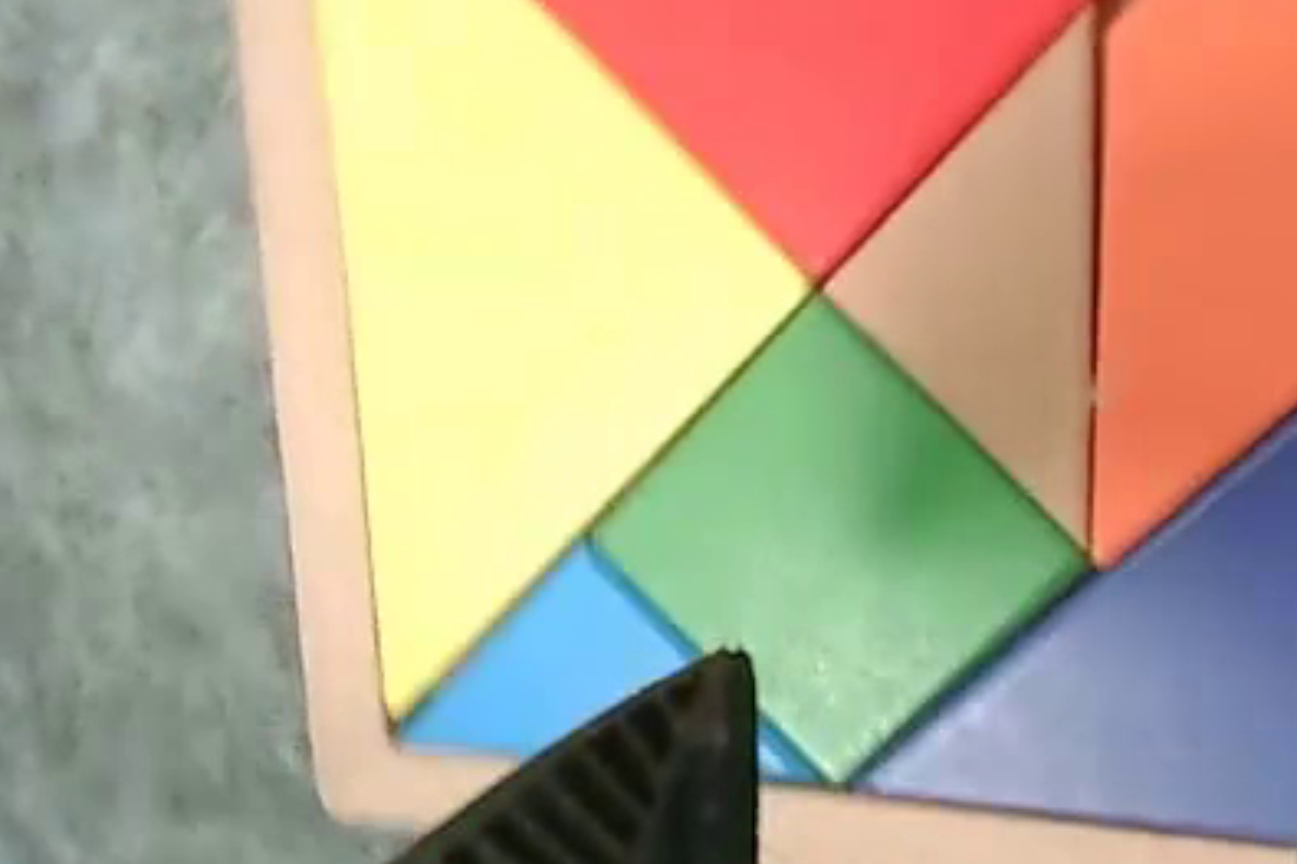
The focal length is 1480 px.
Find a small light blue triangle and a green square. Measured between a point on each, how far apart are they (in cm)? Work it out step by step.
Small light blue triangle: pixel (520, 681), depth ≈ 16.8 cm
Green square: pixel (842, 530), depth ≈ 15.1 cm
Gap in the image plane ≈ 4.1 cm
Depth gap = 16.8 - 15.1 = 1.7 cm
Straight-line distance = √(gap in the image plane² + depth gap²) = √(4.1² + 1.7²) = 4.4 cm
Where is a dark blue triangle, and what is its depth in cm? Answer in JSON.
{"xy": [1193, 668], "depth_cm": 14.4}
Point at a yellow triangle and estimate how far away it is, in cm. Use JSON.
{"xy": [494, 333], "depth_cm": 15.9}
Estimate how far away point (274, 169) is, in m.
0.164
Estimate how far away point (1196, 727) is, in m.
0.145
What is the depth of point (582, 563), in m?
0.162
